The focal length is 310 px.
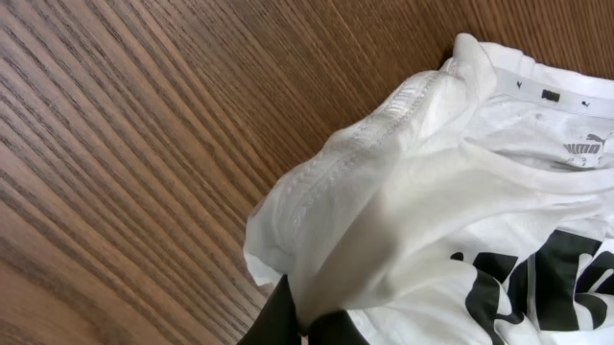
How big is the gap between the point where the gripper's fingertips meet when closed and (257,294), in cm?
9.2

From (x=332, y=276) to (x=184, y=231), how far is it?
90mm

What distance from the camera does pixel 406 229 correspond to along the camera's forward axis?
0.481ft

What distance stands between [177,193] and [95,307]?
0.076m

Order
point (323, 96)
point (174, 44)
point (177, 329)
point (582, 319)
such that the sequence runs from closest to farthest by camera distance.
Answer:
point (174, 44)
point (323, 96)
point (177, 329)
point (582, 319)

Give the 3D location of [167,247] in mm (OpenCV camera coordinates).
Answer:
(-70, 37, 155)

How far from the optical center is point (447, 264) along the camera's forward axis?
0.166m

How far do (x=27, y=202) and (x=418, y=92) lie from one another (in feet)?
0.597

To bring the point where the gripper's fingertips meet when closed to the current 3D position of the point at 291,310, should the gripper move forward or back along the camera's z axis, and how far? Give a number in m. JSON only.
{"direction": "back", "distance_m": 0.027}

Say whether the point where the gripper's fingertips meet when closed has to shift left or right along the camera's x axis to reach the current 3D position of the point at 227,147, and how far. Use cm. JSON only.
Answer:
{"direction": "left", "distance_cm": 3.6}

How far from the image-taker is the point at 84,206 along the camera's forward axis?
13.9 centimetres

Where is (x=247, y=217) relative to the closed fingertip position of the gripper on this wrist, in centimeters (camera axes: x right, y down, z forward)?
(-3.0, -1.2, 6.3)

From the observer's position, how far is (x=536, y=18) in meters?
0.156

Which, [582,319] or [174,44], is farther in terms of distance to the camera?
[582,319]

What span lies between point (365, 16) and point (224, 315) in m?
0.172

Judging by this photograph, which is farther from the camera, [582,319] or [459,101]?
[582,319]

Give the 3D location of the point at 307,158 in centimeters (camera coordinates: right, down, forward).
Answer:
(0.0, -0.7, 15.5)

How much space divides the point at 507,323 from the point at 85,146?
0.239m

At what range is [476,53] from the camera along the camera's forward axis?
0.486 feet

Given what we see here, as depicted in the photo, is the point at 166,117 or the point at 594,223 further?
the point at 594,223

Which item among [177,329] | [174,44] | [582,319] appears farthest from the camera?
[582,319]

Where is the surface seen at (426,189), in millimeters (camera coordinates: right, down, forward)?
(59, 8, 154)

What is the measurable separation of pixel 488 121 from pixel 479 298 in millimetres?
98

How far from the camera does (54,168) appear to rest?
0.132 metres

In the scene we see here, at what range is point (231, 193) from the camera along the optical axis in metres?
0.152

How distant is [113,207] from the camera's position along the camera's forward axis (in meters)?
0.142

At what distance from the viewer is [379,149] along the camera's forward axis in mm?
138
